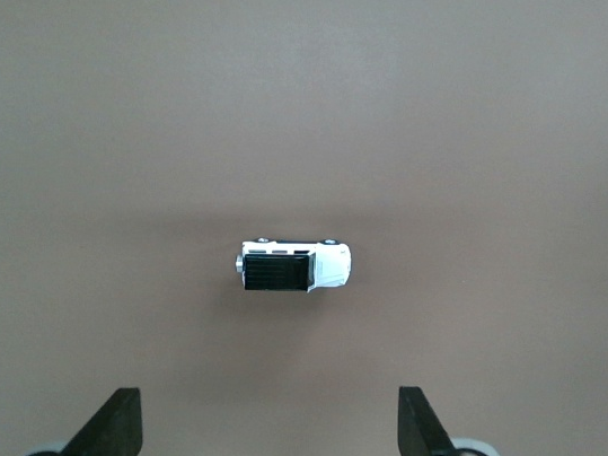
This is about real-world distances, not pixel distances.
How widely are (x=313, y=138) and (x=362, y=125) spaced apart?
58 mm

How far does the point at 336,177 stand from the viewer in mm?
507

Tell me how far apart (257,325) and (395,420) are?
8.90 inches

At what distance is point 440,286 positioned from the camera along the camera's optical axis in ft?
1.77

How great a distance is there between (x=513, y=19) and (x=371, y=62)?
160 mm

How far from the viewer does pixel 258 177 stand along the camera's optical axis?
504 millimetres

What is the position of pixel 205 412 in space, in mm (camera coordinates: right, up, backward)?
(-129, -242, -568)

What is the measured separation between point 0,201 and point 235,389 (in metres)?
0.36

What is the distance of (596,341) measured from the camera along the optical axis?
562 mm

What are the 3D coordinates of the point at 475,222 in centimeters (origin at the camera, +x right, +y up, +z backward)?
(20.4, 0.6, -52.3)

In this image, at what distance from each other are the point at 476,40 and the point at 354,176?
0.20 meters

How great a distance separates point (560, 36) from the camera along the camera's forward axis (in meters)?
0.48

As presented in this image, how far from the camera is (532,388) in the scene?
574 mm

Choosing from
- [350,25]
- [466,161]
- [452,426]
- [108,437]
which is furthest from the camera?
[452,426]

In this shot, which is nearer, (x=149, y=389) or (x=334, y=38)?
(x=334, y=38)

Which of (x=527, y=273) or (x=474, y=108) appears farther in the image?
(x=527, y=273)

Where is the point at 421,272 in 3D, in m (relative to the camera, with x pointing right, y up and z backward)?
(0.143, -0.054, -0.535)

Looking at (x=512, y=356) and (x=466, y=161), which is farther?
(x=512, y=356)

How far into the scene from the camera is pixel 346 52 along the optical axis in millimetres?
476

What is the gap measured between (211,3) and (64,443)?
1.890ft

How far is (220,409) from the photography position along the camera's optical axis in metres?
0.57

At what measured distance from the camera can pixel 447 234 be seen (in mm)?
525

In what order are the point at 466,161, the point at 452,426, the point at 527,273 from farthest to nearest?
the point at 452,426
the point at 527,273
the point at 466,161
